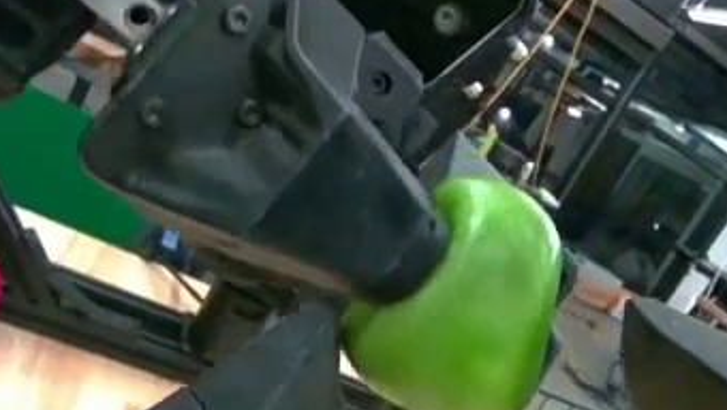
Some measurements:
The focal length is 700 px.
**Question:** How much more distant than the pepper at [458, 319] is the point at [717, 135], in centimetres? Digits only.
**Answer:** 471.3

**Question:** depth check: the point at [413, 67] vs the point at [685, 152], which is farther
**Answer:** point at [685, 152]

**Question:** Range to the point at [631, 357], in centimetres? Digits only.
**Answer:** 10.6

**Question:** Is the point at [31, 11] set back farther from the camera than the point at [208, 402]?
**Answer:** Yes.

**Question:** How far are the pepper at [458, 319] and the point at [413, 67] from each other, in centimetres? Digits only.
**Answer:** 10.8

**Question:** Not the pixel distance, the real one: how far is the point at [717, 135] from the point at [208, 402], in centimetres? Digits only.
**Answer:** 542.0

**Question:** Could you estimate how far the point at [16, 122] is from the camera, in centimetres? Digits only.
**Answer:** 141.0

